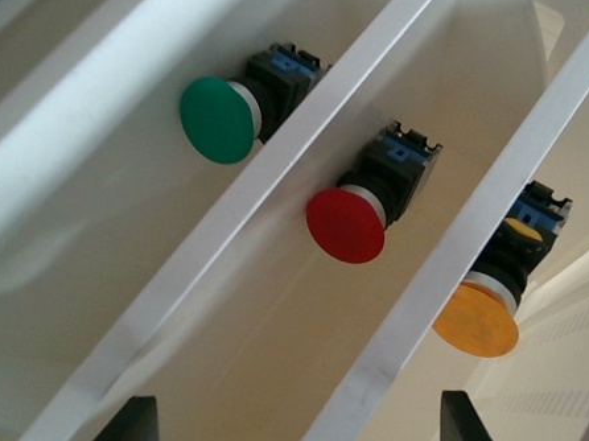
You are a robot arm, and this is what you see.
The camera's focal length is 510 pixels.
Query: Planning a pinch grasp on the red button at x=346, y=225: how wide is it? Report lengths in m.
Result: About 0.040 metres, judging by the image.
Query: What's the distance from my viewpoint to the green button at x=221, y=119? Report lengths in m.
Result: 0.214 metres.
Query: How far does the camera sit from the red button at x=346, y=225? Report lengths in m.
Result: About 0.225 metres from the camera.
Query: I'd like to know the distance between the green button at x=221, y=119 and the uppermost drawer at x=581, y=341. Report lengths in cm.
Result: Approximately 17.6 centimetres.
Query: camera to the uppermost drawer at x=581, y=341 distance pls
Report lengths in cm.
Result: Estimated at 21.1 centimetres.
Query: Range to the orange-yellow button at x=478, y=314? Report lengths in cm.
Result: 20.4 centimetres from the camera.
